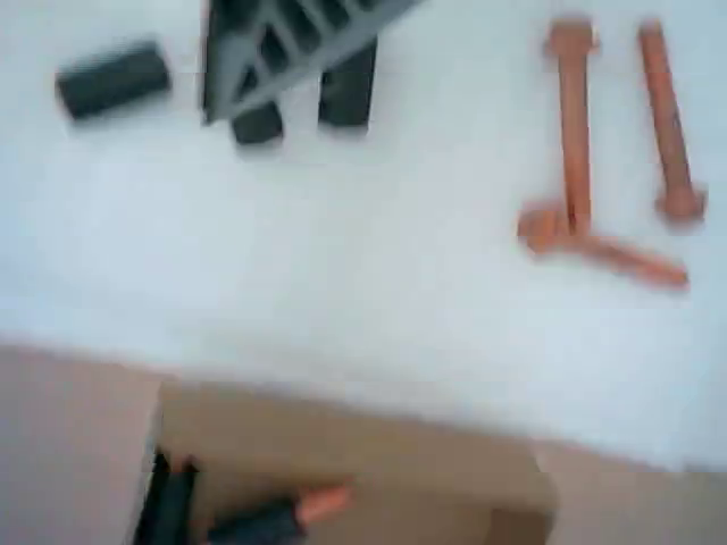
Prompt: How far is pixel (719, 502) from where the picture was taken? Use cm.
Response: ~31.9 cm

